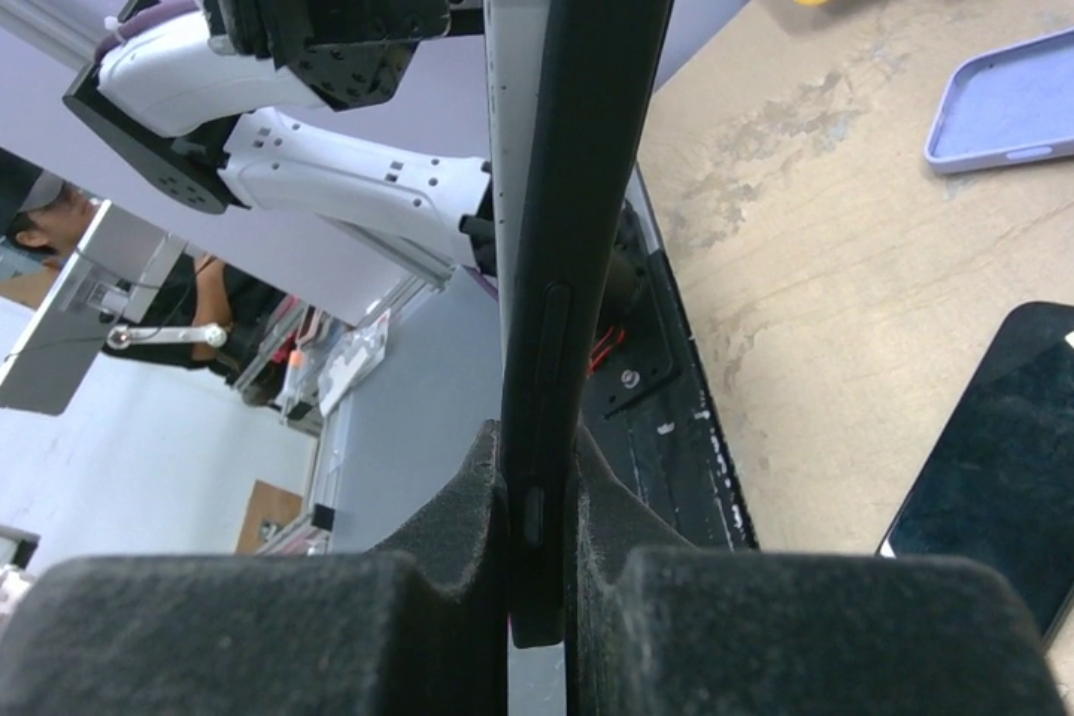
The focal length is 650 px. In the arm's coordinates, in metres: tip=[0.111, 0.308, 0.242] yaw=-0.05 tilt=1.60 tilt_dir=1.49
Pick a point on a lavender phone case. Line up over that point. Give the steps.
Lavender phone case: pixel (1053, 97)
Where the gripper would land: (951, 648)
Gap right in the picture ≈ 0.150 m
Gap up in the picture ≈ 0.235 m
Picture right, in the arm's axes = (cos(yaw), sin(yaw)) = (cos(-0.05), sin(-0.05)) = (0.999, -0.050)
Picture up, in the arm's axes = (-sin(yaw), cos(yaw)) = (0.050, 0.999)
Move = gap right × picture right + gap up × picture up = 0.150 × (0.999, -0.050) + 0.235 × (0.050, 0.999) = (0.162, 0.227) m
Target = tip + move = (0.111, 0.308) + (0.162, 0.227) = (0.273, 0.535) m
Length of the move = √(0.162² + 0.227²) = 0.279 m
Lined up before moving (within 0.02 m)? 0.279 ≥ 0.02, so no
